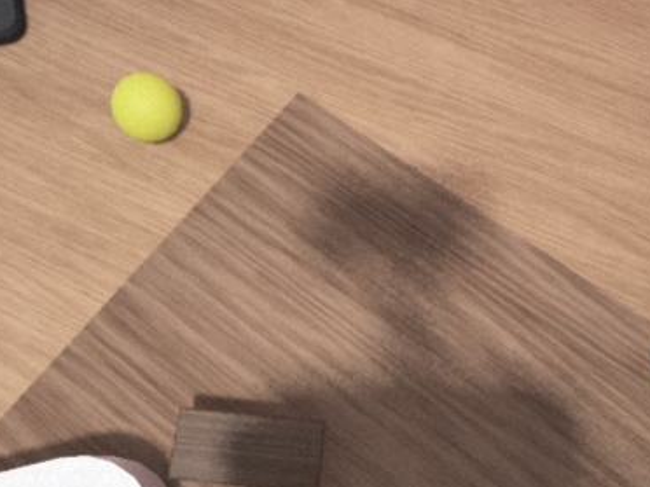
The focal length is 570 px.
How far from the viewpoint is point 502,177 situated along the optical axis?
27.4 cm

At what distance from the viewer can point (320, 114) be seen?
0.288 meters

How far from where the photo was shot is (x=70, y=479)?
0.225m

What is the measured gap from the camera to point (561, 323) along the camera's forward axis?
0.809 feet

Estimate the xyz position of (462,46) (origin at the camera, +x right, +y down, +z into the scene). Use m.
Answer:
(0.072, -0.103, 0.302)

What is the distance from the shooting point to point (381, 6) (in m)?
0.313

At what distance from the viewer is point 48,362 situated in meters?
0.246

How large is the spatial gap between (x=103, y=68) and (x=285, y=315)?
0.160 metres

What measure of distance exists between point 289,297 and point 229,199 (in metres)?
0.056

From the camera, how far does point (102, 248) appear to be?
265mm

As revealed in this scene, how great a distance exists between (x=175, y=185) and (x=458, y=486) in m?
0.184

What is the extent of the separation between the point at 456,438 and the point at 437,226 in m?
0.096

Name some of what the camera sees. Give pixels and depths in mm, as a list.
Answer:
- ball (145, 107): 259 mm
- block (247, 449): 211 mm

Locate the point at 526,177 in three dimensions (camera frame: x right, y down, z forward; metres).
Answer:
(0.098, -0.032, 0.274)

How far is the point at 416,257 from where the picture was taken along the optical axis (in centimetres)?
25.9
